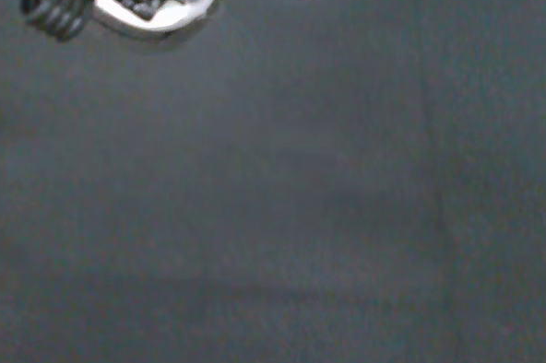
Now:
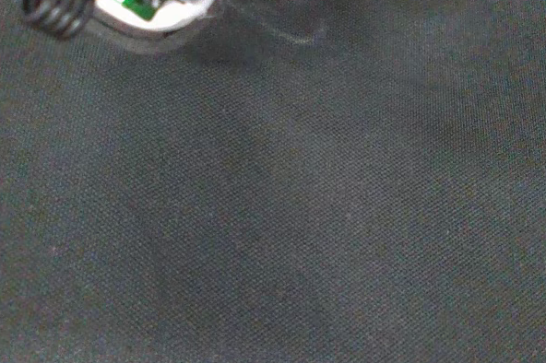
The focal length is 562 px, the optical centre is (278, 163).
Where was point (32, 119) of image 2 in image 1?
[141, 185]
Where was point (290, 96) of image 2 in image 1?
[263, 169]
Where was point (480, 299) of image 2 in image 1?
[361, 264]
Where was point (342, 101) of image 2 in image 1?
[290, 170]
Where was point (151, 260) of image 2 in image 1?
[202, 248]
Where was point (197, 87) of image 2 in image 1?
[218, 166]
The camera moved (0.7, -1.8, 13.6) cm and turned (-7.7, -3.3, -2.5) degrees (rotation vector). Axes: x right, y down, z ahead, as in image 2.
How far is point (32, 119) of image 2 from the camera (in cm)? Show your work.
Same point in image 1: (141, 185)
Lens distortion: small
Corrected for the turn = (141, 185) rotated by (7.7, 3.3, 2.5) degrees = (175, 104)
Disparity in x = 175 - 32 = 143 px
Pixels from centre = 175 - 278 = -103 px
Depth = (focal length · move right - pixels from centre · move ahead) / disparity = (562 · 0.7 - (-103) · 13.6) / 143 = (393.4 - (-1400.8)) / 143 = 1794.2 / 143 = 12.5 cm
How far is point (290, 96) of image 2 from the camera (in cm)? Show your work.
Same point in image 1: (263, 169)
Lens distortion: small
Corrected for the turn = (263, 169) rotated by (7.7, 3.3, 2.5) degrees = (297, 93)
Disparity in x = 297 - 290 = 7 px, too small to triangulate
Depth ≈ 13.9 cm
